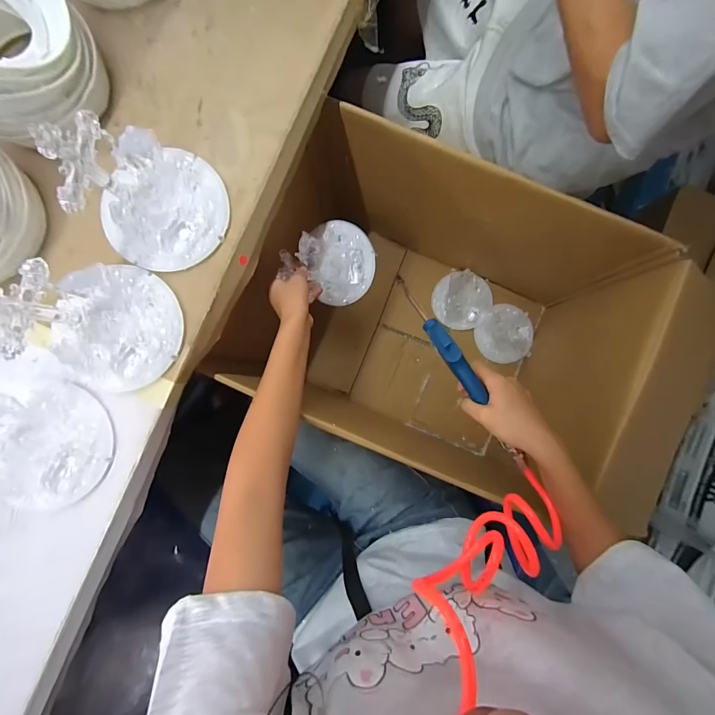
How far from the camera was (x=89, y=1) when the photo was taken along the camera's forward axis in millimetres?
415

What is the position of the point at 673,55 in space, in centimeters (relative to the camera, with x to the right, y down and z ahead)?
(27.6, -26.4, 30.8)

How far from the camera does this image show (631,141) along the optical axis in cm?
36.7

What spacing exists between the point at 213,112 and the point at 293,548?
0.605 m

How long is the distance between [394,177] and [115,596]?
918mm

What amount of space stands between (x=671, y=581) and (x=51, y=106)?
0.721 m

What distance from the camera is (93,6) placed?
0.417m

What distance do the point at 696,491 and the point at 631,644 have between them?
0.935 meters

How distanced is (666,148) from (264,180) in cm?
55.5

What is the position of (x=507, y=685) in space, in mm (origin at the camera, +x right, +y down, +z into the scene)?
(103, 222, 247)

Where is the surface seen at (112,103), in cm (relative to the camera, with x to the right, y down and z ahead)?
(-26.7, -28.0, 41.6)

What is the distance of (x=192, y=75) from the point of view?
415 millimetres

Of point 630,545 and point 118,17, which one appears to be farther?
point 118,17

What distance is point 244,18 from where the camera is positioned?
0.413 metres

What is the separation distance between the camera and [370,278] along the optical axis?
587 millimetres

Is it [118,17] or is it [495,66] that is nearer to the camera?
[118,17]

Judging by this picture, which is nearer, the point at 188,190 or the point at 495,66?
the point at 188,190

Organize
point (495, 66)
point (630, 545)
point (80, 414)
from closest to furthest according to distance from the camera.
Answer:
point (630, 545) → point (80, 414) → point (495, 66)

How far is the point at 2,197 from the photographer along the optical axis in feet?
1.160

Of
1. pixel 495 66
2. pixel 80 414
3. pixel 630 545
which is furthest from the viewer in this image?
pixel 495 66

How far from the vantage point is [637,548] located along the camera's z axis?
0.354 m

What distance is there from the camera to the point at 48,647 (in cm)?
39.6

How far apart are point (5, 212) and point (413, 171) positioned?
49.4 cm
